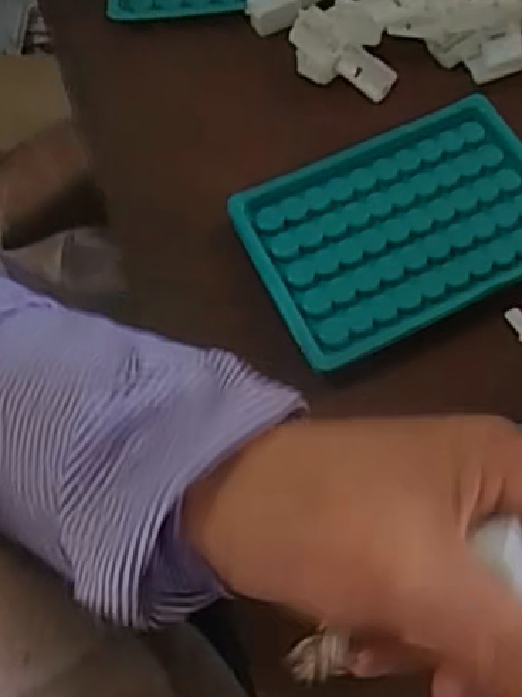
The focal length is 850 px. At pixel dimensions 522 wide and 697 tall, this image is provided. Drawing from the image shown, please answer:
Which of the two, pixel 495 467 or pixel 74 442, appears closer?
pixel 495 467

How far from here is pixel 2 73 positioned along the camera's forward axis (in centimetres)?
128.3

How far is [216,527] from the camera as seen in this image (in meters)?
0.233

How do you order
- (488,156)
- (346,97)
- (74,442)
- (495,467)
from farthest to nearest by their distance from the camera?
(346,97) > (488,156) > (74,442) > (495,467)

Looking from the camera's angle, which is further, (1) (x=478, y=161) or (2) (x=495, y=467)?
(1) (x=478, y=161)

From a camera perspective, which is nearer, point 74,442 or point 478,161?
point 74,442

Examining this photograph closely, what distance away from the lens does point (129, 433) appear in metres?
0.243

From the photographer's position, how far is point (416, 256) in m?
0.362

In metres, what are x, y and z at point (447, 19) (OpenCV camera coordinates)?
(0.094, -0.167, 0.411)

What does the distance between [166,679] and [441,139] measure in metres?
0.275

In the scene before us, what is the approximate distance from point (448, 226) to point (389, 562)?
0.200m

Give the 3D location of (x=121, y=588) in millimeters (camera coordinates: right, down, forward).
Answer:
(-36, 64, 238)

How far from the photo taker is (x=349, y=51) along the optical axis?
41.6 centimetres

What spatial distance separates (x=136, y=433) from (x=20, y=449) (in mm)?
40

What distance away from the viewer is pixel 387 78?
0.415 meters

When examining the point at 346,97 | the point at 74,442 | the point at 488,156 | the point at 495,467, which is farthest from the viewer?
the point at 346,97

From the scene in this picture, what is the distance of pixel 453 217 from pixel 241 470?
187 mm

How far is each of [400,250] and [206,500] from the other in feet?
0.561

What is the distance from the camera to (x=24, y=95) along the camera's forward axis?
1266 millimetres

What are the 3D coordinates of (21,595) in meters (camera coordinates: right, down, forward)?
(-0.072, 0.076, 0.278)

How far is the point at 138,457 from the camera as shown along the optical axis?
9.47 inches

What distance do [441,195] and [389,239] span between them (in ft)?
0.111

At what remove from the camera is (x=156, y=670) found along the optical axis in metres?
0.385
